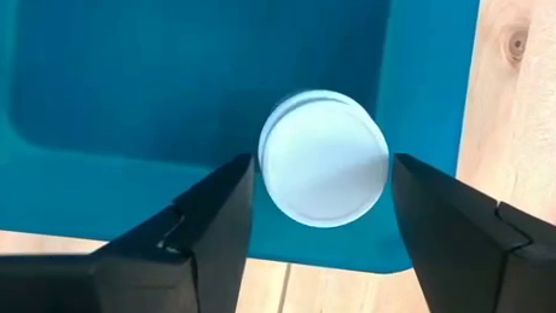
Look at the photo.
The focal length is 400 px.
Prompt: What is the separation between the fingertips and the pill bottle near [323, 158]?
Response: Roughly 0.9 cm.

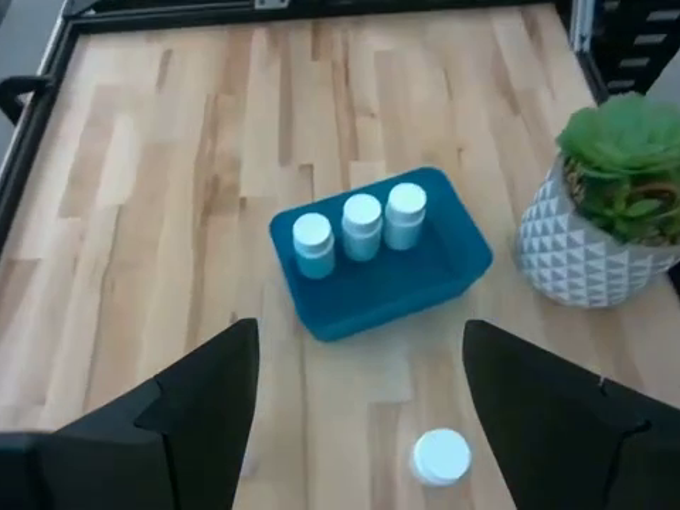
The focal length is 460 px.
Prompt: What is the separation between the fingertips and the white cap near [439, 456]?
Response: Roughly 27.2 cm.

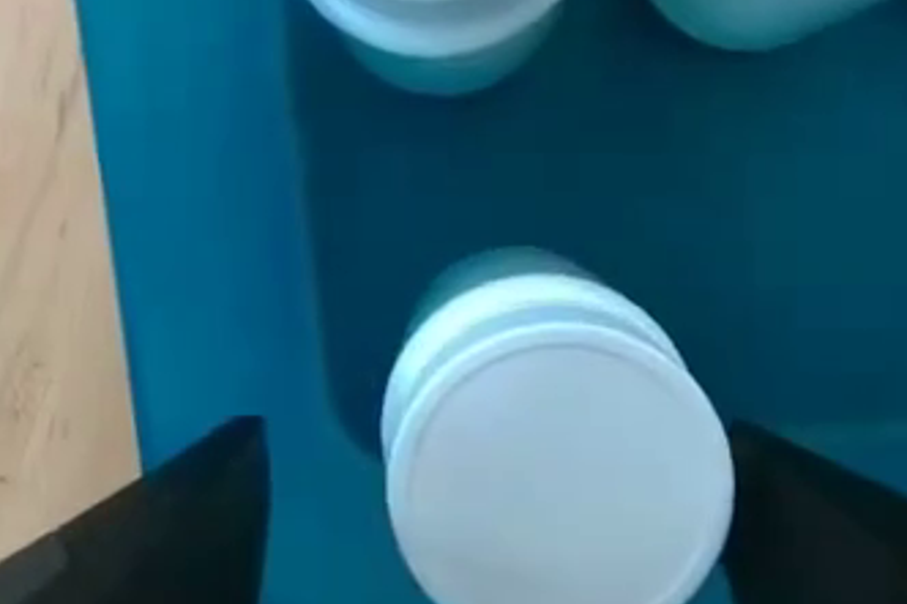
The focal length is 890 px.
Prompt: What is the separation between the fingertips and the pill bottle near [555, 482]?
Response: Roughly 2.0 cm.

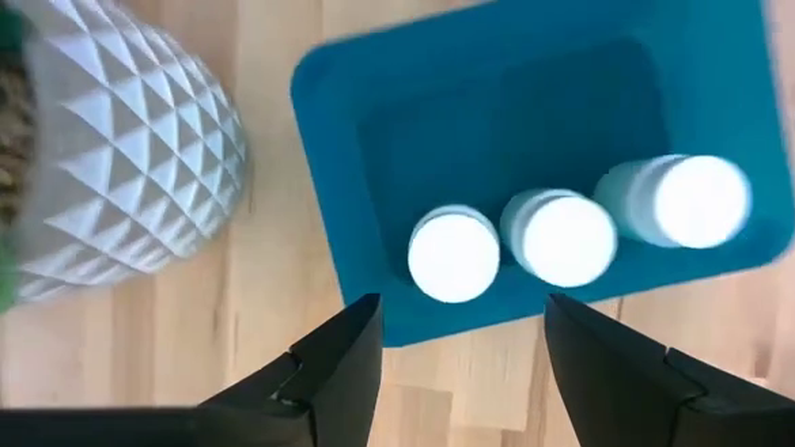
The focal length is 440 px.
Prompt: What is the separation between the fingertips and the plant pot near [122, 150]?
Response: Roughly 12.9 cm.

